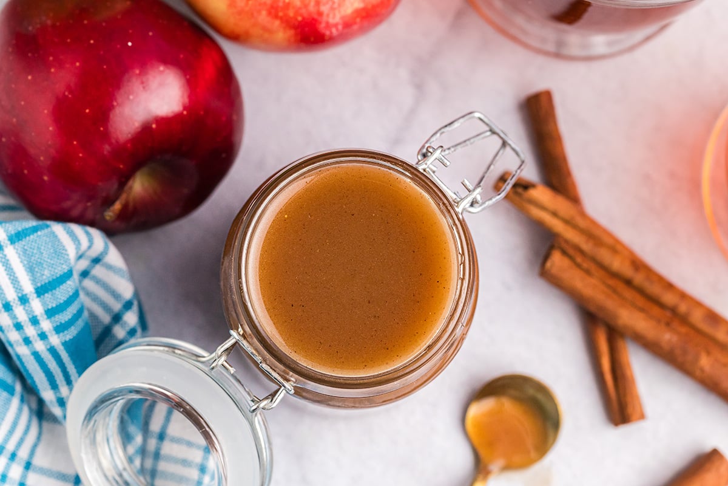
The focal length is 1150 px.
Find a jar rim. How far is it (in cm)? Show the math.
Position in the image: (303, 372)
Edge pixels: (238, 215), (448, 361)
Apparent size = √((448 − 238)² + (361 − 215)²) = 256 px
True size ≈ 7.0 cm
Depth = focal length × true size / apparent size = 1150 × 7.0 / 256 = 31.4 cm
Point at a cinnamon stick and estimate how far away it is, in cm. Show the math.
Position in the image: (596, 327)
Edge pixels: (537, 94), (627, 420)
Apparent size = √((627 − 537)² + (420 − 94)²) = 338 px
True size ≈ 11.3 cm
Depth = focal length × true size / apparent size = 1150 × 11.3 / 338 = 38.4 cm
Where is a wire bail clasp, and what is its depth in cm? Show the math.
Position in the image: (476, 189)
Edge pixels: (425, 142), (512, 183)
Apparent size = √((512 − 425)² + (183 − 142)²) = 96 px
True size ≈ 2.7 cm
Depth = focal length × true size / apparent size = 1150 × 2.7 / 96 = 32.3 cm
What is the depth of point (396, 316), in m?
0.317
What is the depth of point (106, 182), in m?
0.335
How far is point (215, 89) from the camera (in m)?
0.346
